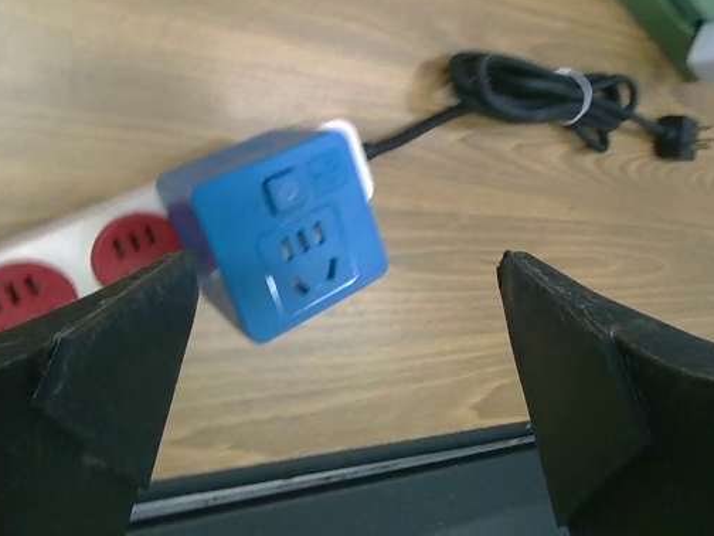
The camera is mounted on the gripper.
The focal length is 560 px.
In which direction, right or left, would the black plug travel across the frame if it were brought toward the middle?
left

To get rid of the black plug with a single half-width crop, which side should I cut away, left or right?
right

